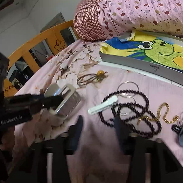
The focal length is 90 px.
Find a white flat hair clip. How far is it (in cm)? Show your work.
Pixel: (103, 105)
Opposite edges: (88, 113), (117, 98)
Size in pixels = sqrt((117 - 88)**2 + (113 - 98)**2) = 33 px
Physical size ~ 6.0 cm
Distance from the camera = focal length * physical size / size in pixels = 90 * 6.0 / 33 = 16.4 cm
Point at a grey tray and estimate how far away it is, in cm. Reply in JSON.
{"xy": [144, 66], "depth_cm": 18.0}
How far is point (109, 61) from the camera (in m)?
0.261
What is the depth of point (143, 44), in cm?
27.4
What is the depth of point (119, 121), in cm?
10.3
